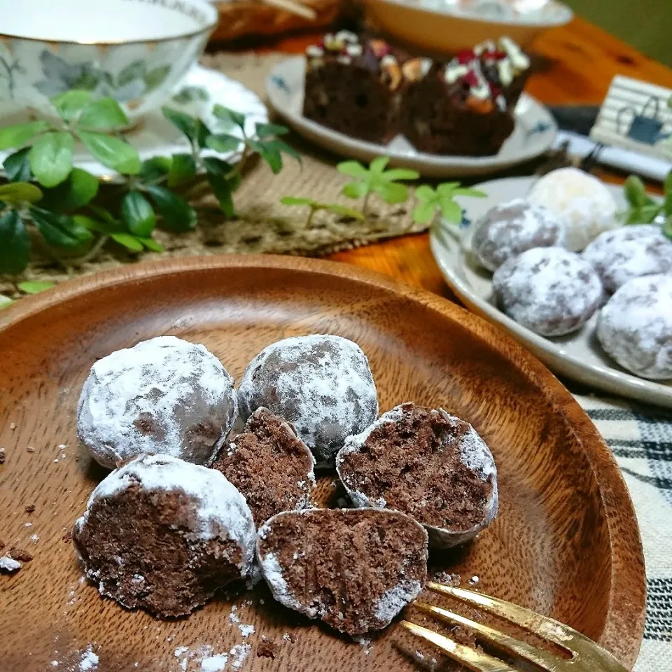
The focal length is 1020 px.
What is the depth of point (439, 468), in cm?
25.0
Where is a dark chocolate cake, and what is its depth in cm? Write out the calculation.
Pixel: (164, 535)
Endpoints: (72, 539), (254, 532)
Size in pixels = √((254 - 72)² + (539 - 532)²) = 182 px
Physical size ≈ 4.1 cm
Depth = focal length × physical size / size in pixels = 1020 × 4.1 / 182 = 23.0 cm
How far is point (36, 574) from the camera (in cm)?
22.9
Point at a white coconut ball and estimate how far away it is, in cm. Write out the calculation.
Pixel: (576, 204)
Endpoints: (544, 176), (607, 230)
Size in pixels = √((607 - 544)² + (230 - 176)²) = 83 px
Physical size ≈ 3.0 cm
Depth = focal length × physical size / size in pixels = 1020 × 3.0 / 83 = 36.9 cm
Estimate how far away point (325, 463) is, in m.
0.26
